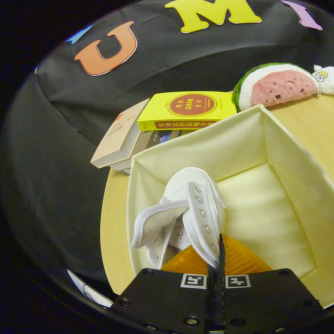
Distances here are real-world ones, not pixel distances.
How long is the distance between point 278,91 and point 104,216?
656 millimetres

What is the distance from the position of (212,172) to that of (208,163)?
30mm

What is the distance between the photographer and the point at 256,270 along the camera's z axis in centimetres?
6.0

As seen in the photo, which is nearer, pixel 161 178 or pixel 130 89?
pixel 161 178

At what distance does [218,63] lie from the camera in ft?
1.478

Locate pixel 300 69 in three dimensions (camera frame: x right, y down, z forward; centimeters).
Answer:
(32.7, -33.9, 19.9)

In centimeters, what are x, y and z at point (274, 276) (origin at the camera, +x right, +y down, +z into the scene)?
(4.9, 7.1, 4.3)

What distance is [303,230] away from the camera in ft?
0.431

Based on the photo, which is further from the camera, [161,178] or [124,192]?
[124,192]

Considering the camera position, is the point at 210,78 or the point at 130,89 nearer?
the point at 210,78

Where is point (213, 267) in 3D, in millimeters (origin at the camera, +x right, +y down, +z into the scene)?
(24, 82, 79)

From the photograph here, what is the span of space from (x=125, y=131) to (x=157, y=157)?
228mm

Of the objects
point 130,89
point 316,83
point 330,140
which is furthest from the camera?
point 130,89

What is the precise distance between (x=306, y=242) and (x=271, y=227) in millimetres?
67

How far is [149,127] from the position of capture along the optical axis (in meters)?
0.382

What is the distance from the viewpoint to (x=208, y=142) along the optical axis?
17.9 centimetres

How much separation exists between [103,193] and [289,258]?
84.5cm

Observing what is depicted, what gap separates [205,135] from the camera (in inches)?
6.70

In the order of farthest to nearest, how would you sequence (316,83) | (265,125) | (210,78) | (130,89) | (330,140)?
(130,89)
(210,78)
(316,83)
(330,140)
(265,125)

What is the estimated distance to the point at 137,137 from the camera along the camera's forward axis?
388mm

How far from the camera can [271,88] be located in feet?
0.845

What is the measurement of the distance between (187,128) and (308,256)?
39.8cm

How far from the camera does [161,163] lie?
21.4 centimetres
